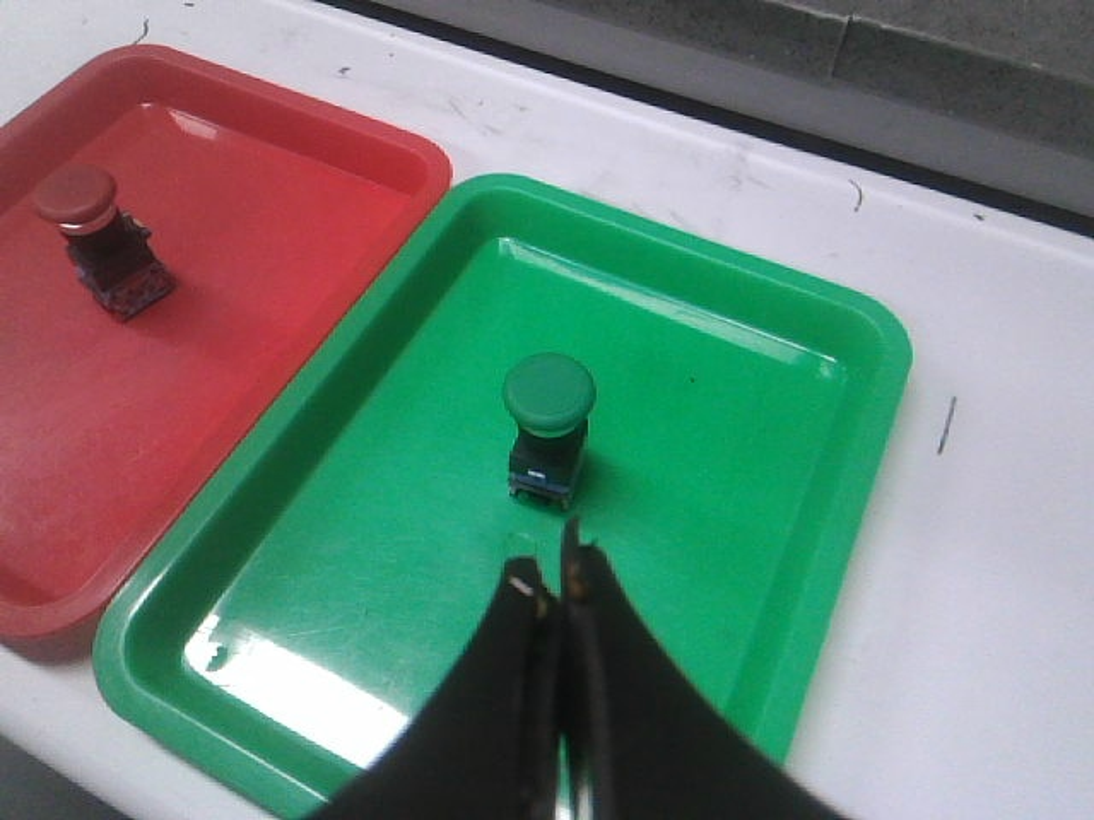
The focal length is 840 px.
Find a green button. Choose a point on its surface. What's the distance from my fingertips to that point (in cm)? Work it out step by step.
Where the fingertips would meet: pixel (563, 620), depth ≈ 11.7 cm
Green button: pixel (549, 392), depth ≈ 34.0 cm
Forward = object depth − fingertip depth = 34.0 − 11.7 = 22.3 cm
Right of the fingertips ≈ 0.0 cm
Down from the fingertips ≈ -3.1 cm
Total distance = √(forward² + right² + down²) = √(22.3² + 0.0² + (-3.1)²) = 22.5 cm
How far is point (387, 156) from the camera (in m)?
0.50
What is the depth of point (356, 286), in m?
0.43
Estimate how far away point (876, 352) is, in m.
0.42
